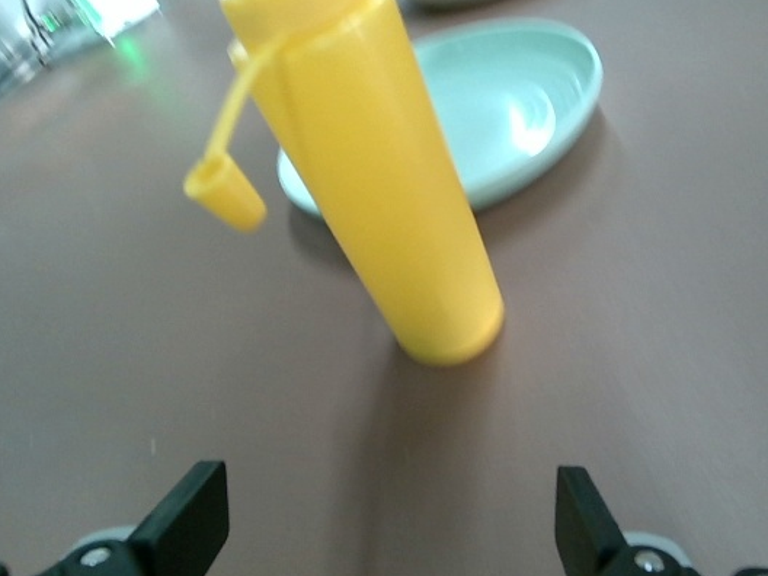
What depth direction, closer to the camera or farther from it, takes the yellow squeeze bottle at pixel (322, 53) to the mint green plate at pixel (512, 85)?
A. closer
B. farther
B. farther
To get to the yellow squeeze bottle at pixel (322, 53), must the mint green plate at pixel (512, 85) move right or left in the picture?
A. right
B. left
B. left
